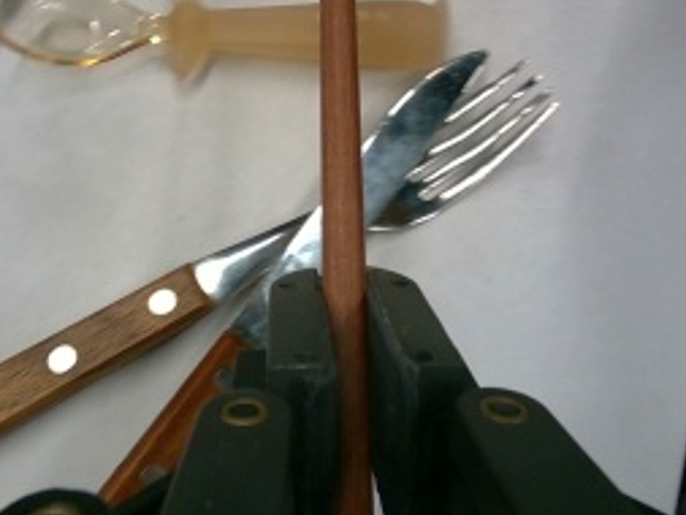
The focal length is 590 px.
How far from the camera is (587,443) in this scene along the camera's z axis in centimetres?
15.2

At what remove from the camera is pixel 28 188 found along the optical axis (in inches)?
6.13

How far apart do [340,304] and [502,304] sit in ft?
0.257

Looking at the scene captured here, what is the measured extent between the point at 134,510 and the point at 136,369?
3.48 inches

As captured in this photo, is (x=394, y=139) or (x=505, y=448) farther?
(x=394, y=139)

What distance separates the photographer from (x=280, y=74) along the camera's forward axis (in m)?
0.176

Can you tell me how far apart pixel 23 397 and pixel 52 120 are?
80mm

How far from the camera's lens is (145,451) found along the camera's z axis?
0.113 m

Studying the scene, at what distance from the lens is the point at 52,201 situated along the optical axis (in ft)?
0.509

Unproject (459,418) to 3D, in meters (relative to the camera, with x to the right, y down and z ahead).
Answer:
(0.013, 0.019, 0.070)

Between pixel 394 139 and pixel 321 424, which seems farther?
pixel 394 139

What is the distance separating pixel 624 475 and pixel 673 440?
0.016 m

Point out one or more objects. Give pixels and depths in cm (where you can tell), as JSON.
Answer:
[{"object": "brown chopstick", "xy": [340, 128]}, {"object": "fork", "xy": [475, 128], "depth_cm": 17.6}, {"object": "pale amber plastic spoon", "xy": [258, 28], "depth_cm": 16.7}, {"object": "wooden-handled knife", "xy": [52, 359], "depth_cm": 13.1}]

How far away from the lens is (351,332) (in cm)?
9.4

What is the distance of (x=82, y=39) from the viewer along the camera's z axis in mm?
172

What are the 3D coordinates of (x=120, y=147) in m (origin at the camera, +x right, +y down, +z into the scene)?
(-0.063, -0.031, 0.163)

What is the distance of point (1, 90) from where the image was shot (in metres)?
0.164

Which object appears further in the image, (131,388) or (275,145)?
(275,145)
